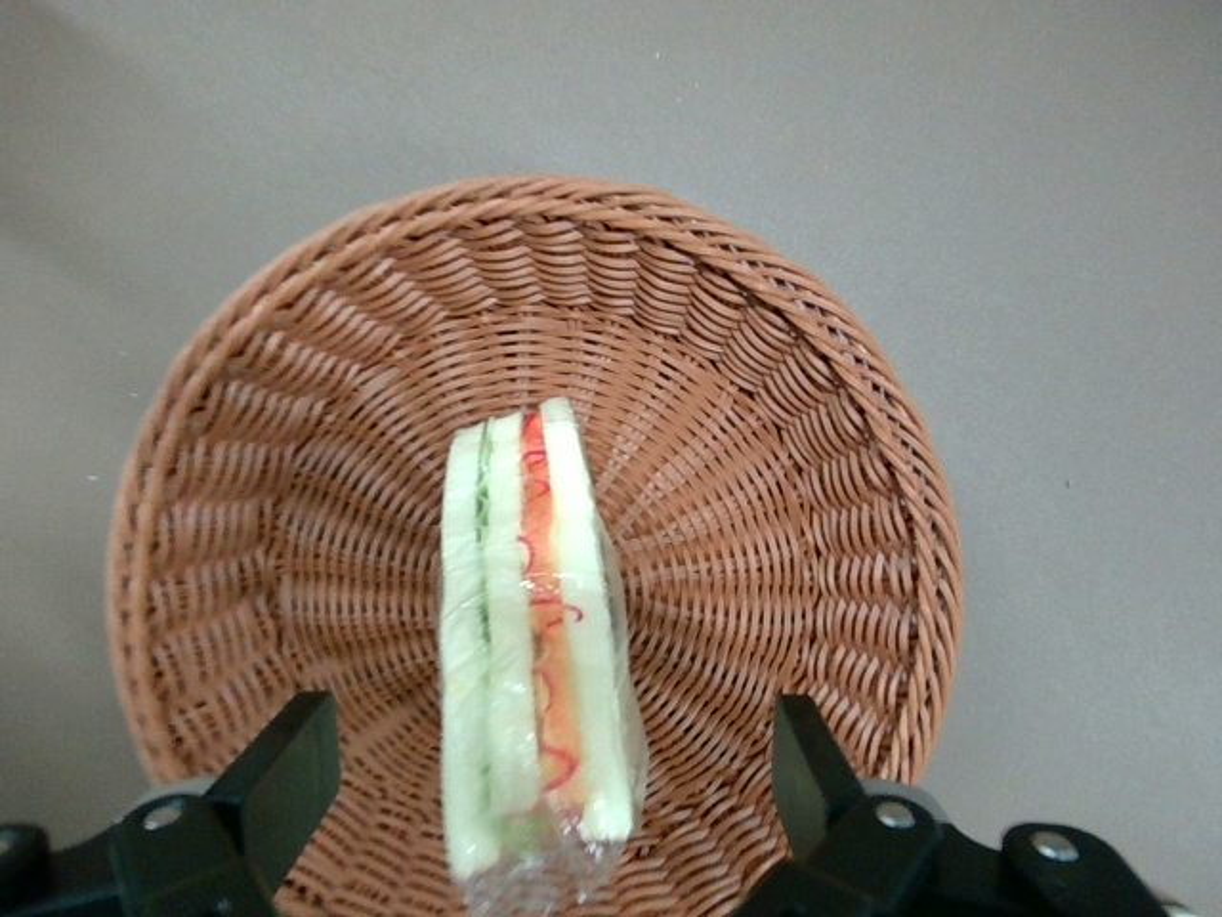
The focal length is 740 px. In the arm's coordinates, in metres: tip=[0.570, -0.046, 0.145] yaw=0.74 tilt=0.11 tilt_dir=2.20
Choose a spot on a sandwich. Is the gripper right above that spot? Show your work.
Sandwich: at (537, 631)
Where the gripper would land: (570, 645)
Error right in the picture: about -0.009 m
Error up in the picture: about 0.003 m
Picture right, in the arm's axes = (cos(yaw), sin(yaw)) = (cos(0.74), sin(0.74)) = (0.738, 0.674)
Picture up, in the arm's axes = (-sin(yaw), cos(yaw)) = (-0.674, 0.738)
Move = error right * picture right + error up * picture up = -0.009 * (0.738, 0.674) + 0.003 * (-0.674, 0.738) = (-0.009, -0.004) m
New position = tip + move = (0.570, -0.046) + (-0.009, -0.004) = (0.561, -0.050) m
Distance to move = sqrt((-0.009)^2 + (-0.004)^2) = 0.010 m
Lined up (within 0.02 m)? 0.010 < 0.02, so yes
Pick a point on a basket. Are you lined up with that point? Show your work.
Basket: at (802, 383)
Where the gripper would land: (570, 645)
Error right in the picture: about 0.082 m
Error up in the picture: about 0.077 m
Picture right, in the arm's axes = (cos(yaw), sin(yaw)) = (cos(0.74), sin(0.74)) = (0.738, 0.674)
Picture up, in the arm's axes = (-sin(yaw), cos(yaw)) = (-0.674, 0.738)
Move = error right * picture right + error up * picture up = 0.082 * (0.738, 0.674) + 0.077 * (-0.674, 0.738) = (0.009, 0.112) m
New position = tip + move = (0.570, -0.046) + (0.009, 0.112) = (0.579, 0.066) m
Distance to move = sqrt(0.009^2 + 0.112^2) = 0.112 m
Lined up (within 0.02 m)? 0.112 >= 0.02, so no
